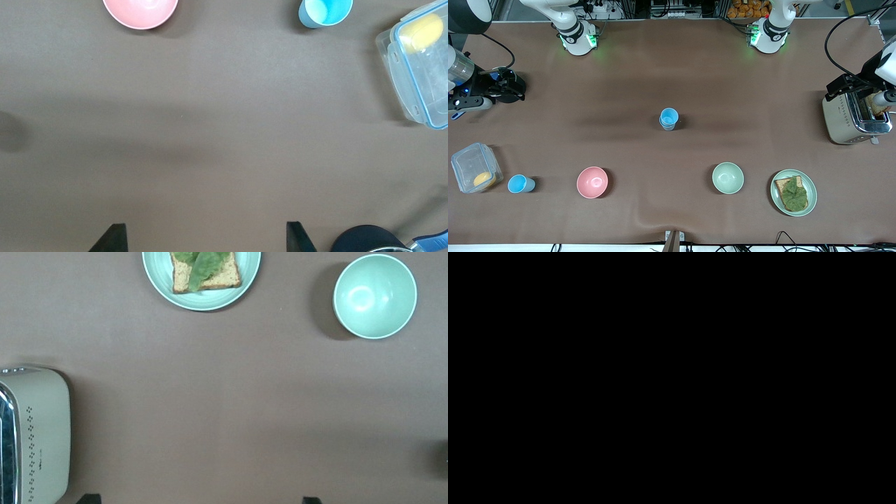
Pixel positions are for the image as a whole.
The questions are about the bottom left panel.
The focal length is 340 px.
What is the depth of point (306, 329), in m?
0.60
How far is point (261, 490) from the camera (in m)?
0.64
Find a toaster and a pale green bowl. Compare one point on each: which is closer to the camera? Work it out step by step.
Toaster: pixel (38, 445), depth ≈ 49.8 cm
Pale green bowl: pixel (375, 295), depth ≈ 58.6 cm
Compare the depths: 49.8 < 58.6
Answer: toaster
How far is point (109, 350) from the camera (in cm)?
60.8
